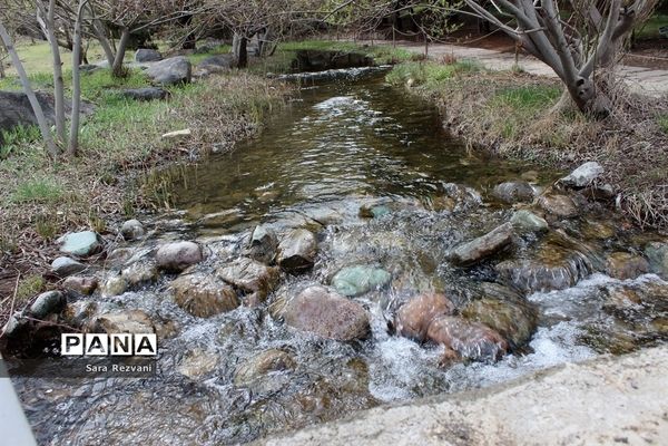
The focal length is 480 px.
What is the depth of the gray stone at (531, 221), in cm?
453.9
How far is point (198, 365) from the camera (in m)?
3.160
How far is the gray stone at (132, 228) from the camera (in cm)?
497.7
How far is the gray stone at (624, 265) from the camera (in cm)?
388.7
